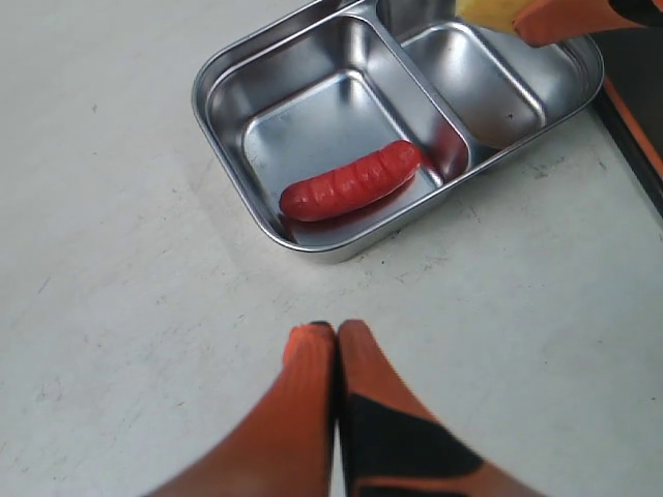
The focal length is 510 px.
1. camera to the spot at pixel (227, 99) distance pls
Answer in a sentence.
It's 32.9 cm away.
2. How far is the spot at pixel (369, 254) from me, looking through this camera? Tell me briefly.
Roughly 32.2 cm.
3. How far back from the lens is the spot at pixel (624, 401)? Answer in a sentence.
The spot at pixel (624, 401) sits about 28.2 cm away.
